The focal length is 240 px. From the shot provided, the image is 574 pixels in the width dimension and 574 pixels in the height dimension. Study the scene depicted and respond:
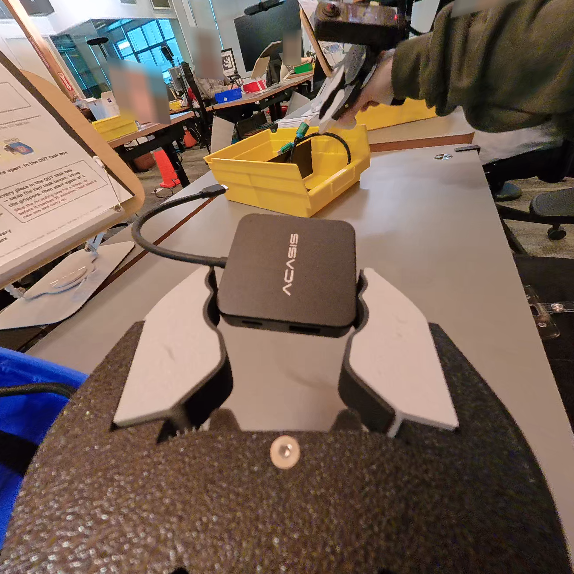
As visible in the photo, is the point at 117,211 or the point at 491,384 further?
the point at 117,211

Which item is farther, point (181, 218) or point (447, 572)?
point (181, 218)

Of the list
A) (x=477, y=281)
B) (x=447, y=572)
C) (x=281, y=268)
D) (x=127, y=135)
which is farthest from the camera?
(x=127, y=135)

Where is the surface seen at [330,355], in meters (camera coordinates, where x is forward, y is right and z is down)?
(0.242, 0.044, 0.069)

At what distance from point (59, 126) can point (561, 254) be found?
6.191ft

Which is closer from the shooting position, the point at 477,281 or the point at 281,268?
the point at 281,268

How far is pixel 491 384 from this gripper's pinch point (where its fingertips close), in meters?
0.196

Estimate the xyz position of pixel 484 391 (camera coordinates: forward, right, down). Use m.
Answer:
(0.065, 0.053, 0.028)

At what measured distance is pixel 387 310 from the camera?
0.093m

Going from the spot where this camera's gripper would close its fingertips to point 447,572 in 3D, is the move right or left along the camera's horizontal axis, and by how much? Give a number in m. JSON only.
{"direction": "right", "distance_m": 0.025}

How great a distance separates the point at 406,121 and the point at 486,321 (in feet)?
2.481

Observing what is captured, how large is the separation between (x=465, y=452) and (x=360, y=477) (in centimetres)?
2.6

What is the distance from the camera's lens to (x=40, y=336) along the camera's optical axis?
361 millimetres

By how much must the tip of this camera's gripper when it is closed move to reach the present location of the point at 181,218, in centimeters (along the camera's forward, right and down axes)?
(43.5, -25.3, -15.3)

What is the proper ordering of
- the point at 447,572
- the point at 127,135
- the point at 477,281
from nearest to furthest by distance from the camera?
the point at 447,572 < the point at 477,281 < the point at 127,135

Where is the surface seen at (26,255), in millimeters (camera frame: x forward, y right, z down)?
(310, -335, -40)

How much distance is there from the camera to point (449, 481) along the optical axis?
1.78 inches

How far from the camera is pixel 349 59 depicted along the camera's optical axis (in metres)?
0.393

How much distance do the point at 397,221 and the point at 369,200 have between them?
0.092m

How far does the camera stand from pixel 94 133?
402 millimetres

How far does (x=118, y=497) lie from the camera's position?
43 millimetres

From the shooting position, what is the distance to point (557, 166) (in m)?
0.819

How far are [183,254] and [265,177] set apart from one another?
14.62 inches

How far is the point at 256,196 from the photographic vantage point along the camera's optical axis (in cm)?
50.7

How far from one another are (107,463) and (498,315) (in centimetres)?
30.8

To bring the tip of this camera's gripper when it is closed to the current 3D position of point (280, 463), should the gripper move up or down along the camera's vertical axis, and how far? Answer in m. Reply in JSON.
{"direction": "down", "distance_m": 0.048}

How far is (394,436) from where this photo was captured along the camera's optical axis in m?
0.063
